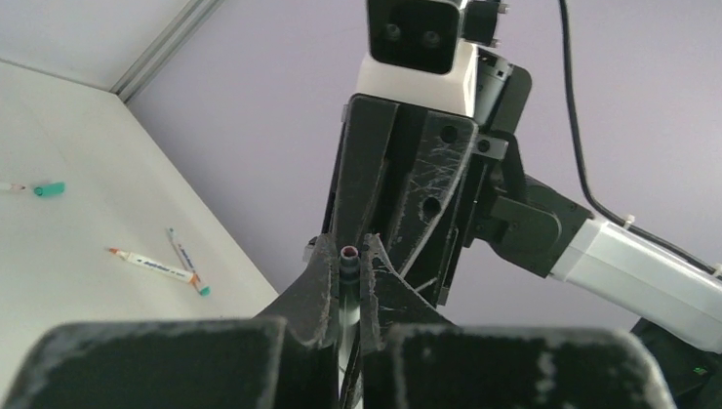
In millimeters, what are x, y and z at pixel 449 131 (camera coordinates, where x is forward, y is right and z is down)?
(180, 38, -32)

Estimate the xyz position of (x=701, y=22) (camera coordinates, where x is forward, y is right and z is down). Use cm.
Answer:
(63.3, 52.1, -27.7)

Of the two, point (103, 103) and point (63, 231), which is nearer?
point (63, 231)

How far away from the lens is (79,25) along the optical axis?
62.2 centimetres

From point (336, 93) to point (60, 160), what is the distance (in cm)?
42.2

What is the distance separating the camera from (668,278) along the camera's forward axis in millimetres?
310

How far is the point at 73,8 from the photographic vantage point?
0.593 meters

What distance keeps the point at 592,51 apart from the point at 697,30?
14.8cm

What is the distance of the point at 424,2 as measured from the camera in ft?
0.553

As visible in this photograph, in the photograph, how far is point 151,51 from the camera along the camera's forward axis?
762 millimetres

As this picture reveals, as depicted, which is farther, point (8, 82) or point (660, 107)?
point (660, 107)

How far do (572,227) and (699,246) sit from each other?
530 millimetres

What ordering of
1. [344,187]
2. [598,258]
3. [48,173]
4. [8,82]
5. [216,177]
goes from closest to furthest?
1. [344,187]
2. [598,258]
3. [48,173]
4. [8,82]
5. [216,177]

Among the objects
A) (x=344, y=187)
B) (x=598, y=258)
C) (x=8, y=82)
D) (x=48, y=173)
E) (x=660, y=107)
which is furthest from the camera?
(x=660, y=107)

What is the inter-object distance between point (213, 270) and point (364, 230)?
48.7 centimetres

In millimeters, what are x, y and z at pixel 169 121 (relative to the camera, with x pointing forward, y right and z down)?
(788, -365, -158)

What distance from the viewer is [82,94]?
0.653 m

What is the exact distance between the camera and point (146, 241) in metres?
0.529

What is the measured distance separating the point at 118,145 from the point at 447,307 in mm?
588

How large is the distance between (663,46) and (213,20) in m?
0.761

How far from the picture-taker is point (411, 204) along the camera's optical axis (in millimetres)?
173

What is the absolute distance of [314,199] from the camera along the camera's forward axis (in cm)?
74.8
